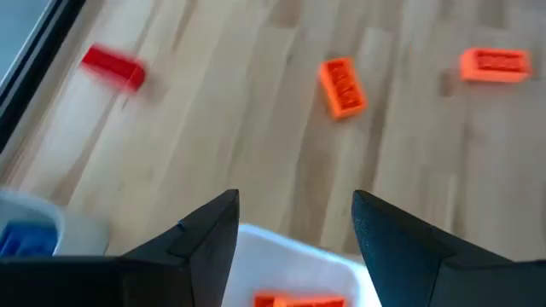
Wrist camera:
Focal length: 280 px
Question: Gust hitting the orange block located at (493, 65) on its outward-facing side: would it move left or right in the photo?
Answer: left

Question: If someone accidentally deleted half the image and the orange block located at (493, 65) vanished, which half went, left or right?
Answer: right

